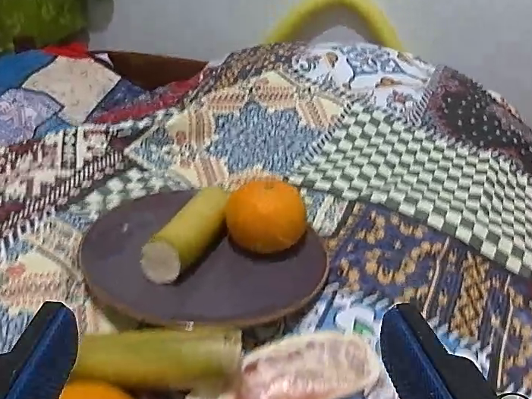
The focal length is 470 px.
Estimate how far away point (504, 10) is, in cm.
113.9
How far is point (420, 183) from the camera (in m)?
0.464
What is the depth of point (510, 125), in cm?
55.9
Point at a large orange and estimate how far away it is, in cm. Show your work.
Pixel: (267, 214)
Edge pixels: (227, 225), (304, 206)
Size in the image = √((304 - 227)² + (225 - 206)²) = 79 px
Actual size ≈ 6.3 cm
Depth = focal length · actual size / size in the image = 470 · 6.3 / 79 = 37.5 cm
